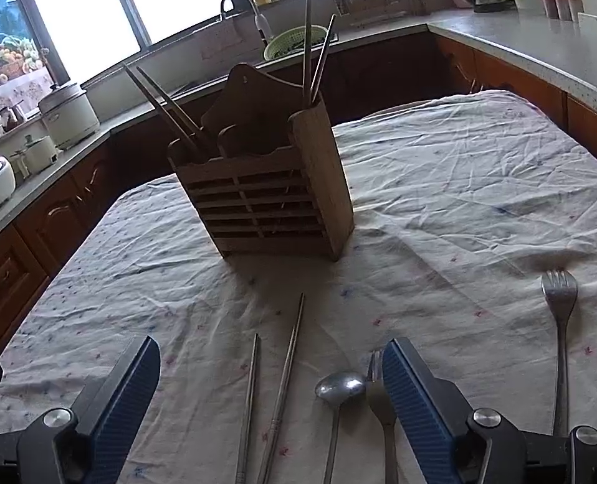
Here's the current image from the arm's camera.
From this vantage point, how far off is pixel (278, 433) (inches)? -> 9 inches
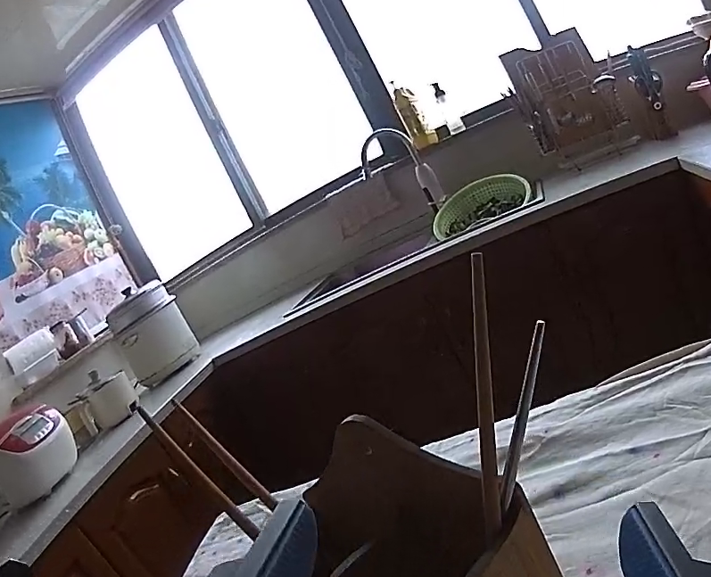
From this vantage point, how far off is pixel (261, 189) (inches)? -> 92 inches
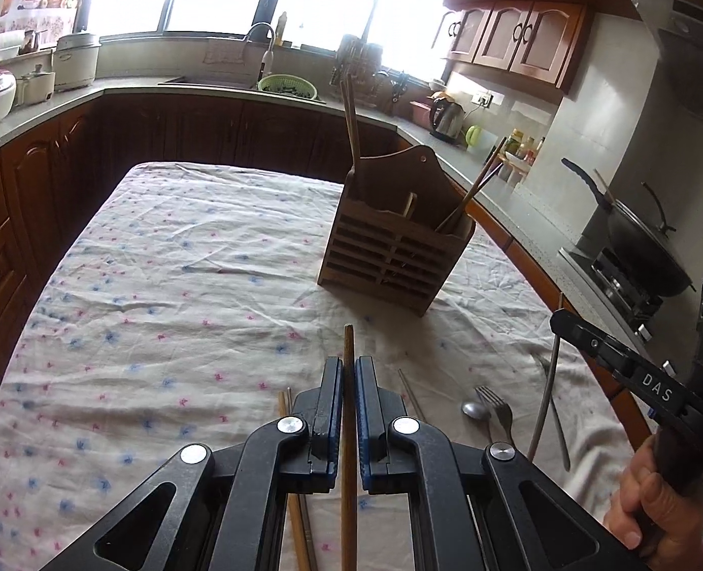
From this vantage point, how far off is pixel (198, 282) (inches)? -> 13 inches
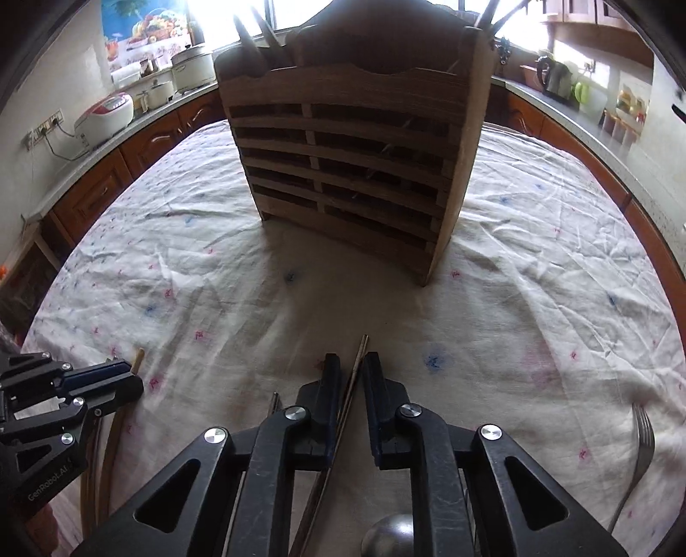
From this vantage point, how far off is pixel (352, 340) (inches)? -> 5 inches
